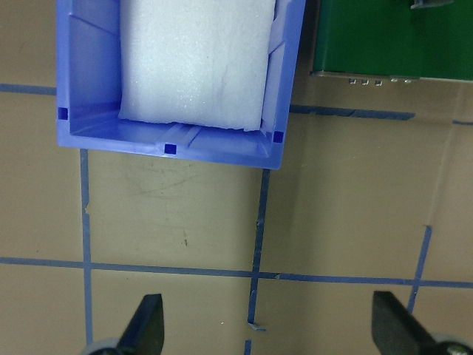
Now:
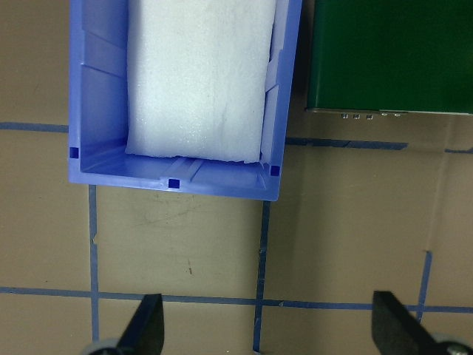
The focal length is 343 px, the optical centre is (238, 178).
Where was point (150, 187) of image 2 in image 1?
[145, 152]
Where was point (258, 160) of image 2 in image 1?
[258, 128]
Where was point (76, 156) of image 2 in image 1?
[65, 117]
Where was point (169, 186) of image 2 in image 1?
[165, 151]
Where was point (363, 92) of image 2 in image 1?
[373, 55]
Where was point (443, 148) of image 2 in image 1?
[451, 119]
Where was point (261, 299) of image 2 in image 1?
[257, 272]
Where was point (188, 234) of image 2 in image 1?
[184, 204]
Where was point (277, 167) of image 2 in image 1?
[280, 133]
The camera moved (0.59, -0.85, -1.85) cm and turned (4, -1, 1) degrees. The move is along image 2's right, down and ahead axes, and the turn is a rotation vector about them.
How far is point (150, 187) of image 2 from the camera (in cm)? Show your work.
Match in image 1: (145, 152)
Lens distortion: small
Without the rotation = (145, 152) rotated by (-4, 1, -1) degrees = (151, 178)
Disparity in y = 178 - 187 = -9 px, too small to triangulate
Estimated depth ≈ 32.6 cm
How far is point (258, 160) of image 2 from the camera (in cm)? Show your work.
Match in image 1: (258, 128)
Lens distortion: small
Without the rotation = (258, 128) rotated by (-4, 1, -1) degrees = (263, 152)
Disparity in y = 152 - 160 = -8 px, too small to triangulate
Estimated depth ≈ 43.1 cm
